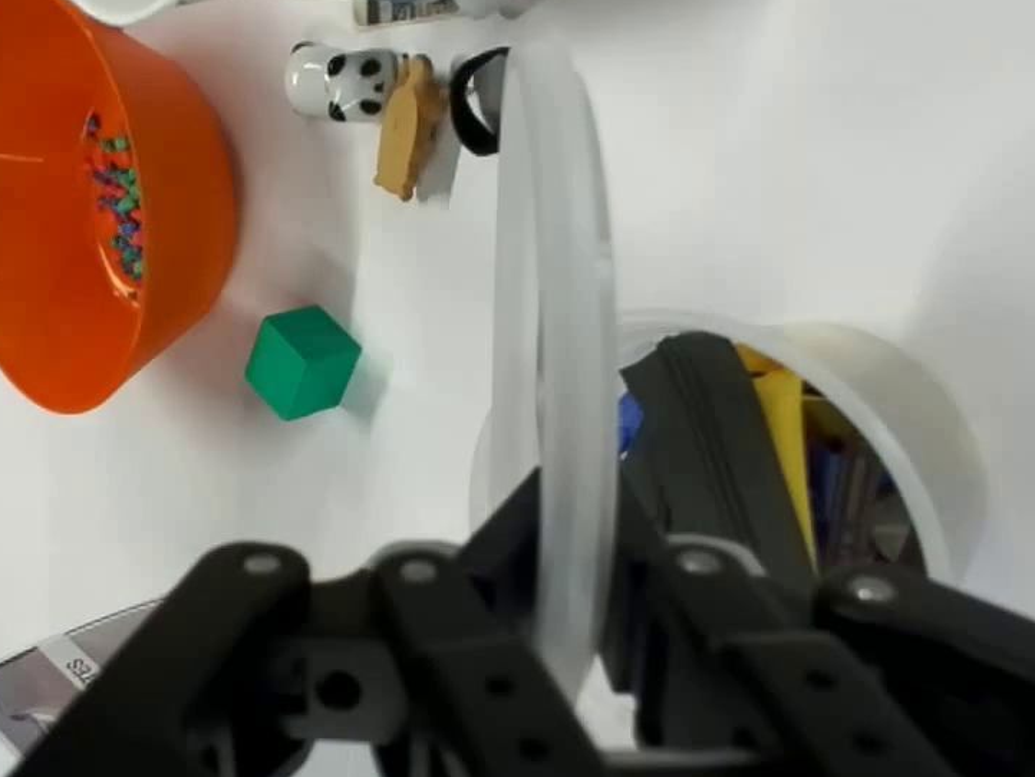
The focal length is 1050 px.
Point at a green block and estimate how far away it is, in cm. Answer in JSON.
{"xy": [303, 358], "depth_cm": 38.8}
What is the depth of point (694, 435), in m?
0.23
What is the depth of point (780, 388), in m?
0.23
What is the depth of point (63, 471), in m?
0.62
